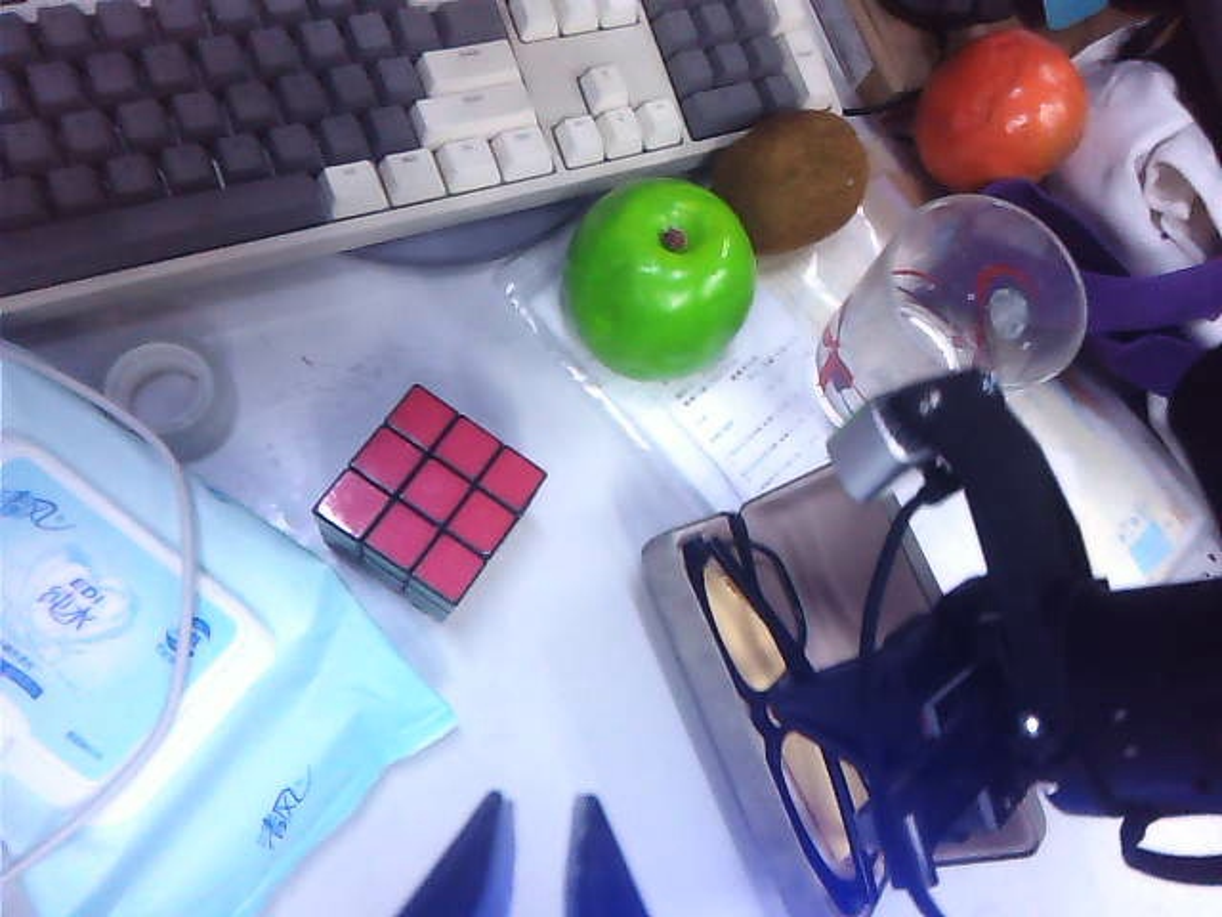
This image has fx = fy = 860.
Tell me if the green apple is wider than 5 centimeters.
(1) Yes (2) No
Answer:
1
What's the camera's distance to the green apple?
(1) 126 centimeters (2) 64 centimeters (3) 33 centimeters
Answer:
3
How far into the scene is the kiwi, counting from the camera?
(1) 19 centimeters (2) 72 centimeters (3) 139 centimeters (4) 37 centimeters
Answer:
4
